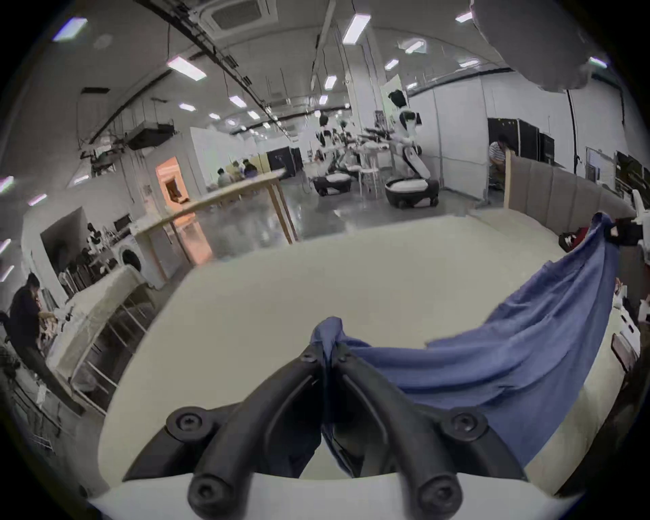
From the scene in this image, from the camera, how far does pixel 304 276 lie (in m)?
0.697

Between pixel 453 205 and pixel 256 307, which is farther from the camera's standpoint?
pixel 453 205

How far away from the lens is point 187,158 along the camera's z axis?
4814 mm

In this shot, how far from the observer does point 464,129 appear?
1.846 metres

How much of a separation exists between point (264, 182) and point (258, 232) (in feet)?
4.722

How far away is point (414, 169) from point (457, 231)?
186.2 cm

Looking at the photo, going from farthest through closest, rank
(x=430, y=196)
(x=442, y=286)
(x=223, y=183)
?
(x=223, y=183), (x=430, y=196), (x=442, y=286)

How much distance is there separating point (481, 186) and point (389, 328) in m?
2.870

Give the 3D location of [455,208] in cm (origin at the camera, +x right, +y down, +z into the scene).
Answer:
(172.8, -70.2, 213.2)

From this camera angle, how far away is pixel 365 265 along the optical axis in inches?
26.54

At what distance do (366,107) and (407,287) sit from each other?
5904 millimetres

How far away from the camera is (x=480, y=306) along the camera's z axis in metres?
0.400

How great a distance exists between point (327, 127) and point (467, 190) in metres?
2.627

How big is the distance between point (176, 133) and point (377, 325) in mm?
7847

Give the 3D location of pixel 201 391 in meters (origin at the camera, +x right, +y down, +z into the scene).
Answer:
(-0.313, 0.331, 0.348)

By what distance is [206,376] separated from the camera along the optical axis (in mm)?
385

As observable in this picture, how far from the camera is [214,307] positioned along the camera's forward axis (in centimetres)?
63.1

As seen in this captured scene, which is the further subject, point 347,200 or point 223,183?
point 223,183

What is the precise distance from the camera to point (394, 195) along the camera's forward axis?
7.432 feet

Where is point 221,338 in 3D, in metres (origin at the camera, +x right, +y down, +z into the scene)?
(-0.315, 0.235, 0.497)

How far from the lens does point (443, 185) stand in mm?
2803

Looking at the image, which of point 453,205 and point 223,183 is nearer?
point 453,205

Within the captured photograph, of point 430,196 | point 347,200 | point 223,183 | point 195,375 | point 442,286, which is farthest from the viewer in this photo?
point 223,183
